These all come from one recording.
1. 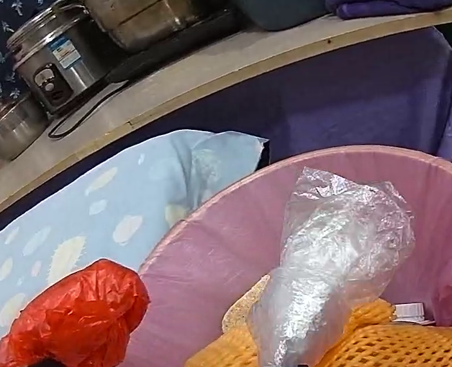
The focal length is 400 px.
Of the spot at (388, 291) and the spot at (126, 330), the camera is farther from the spot at (388, 291).
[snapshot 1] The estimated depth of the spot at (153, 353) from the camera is 9.5 inches.
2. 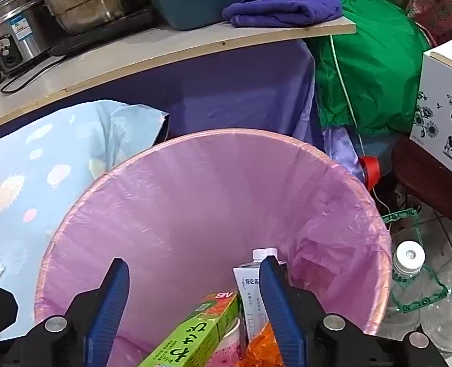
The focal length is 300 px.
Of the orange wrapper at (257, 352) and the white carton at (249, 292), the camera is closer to the orange wrapper.
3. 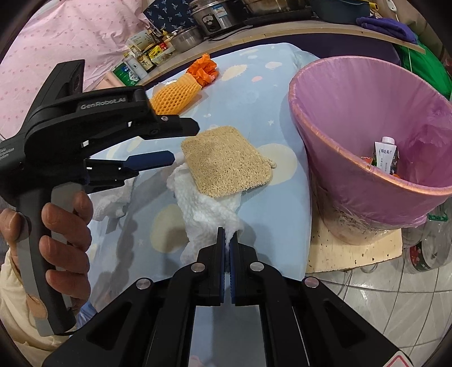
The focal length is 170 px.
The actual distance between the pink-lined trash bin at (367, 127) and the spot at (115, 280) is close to 18.0 inches.
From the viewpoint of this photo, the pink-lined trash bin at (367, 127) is 8.9 inches away.
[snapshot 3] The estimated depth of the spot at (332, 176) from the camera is 5.5 inches.
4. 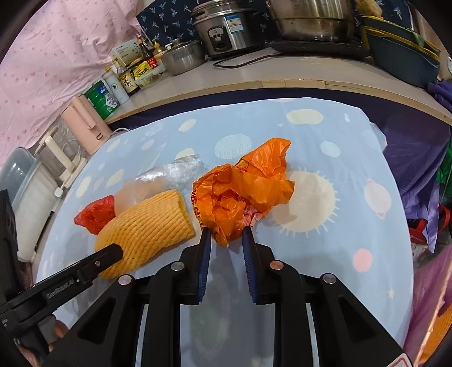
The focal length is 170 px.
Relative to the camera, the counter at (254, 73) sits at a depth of 12.2 inches.
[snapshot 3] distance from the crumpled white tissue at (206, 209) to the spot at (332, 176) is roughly 4.6 inches
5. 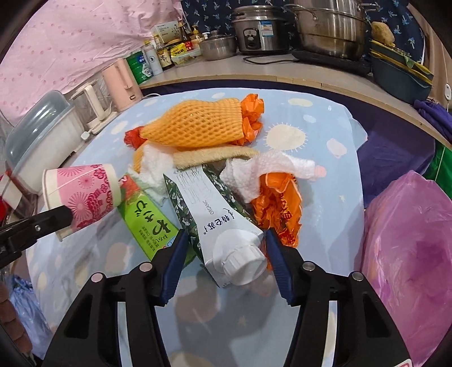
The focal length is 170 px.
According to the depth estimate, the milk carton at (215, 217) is 5.0 inches from the camera.
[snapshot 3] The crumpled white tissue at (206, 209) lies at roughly 5.4 inches from the camera.
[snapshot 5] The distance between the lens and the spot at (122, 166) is 11.2 inches.
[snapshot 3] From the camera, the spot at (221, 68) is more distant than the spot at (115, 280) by 7.0 inches.
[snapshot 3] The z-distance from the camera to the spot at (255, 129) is 7.6 inches.
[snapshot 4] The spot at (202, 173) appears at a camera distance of 8.0 inches.
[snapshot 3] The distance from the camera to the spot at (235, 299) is 2.6 inches.
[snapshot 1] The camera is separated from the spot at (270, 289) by 5.1 inches.
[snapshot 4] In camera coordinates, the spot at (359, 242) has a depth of 4.3 inches.
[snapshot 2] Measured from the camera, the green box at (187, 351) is 9.0 inches away.
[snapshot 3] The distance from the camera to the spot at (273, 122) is 7.4 inches.
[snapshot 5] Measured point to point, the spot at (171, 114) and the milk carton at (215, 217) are 5.4 inches apart.
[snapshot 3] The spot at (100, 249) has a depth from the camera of 8.0 inches.
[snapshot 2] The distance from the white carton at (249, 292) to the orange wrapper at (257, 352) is 2.7 inches.
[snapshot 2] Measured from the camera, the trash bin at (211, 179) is 11.6 inches away.
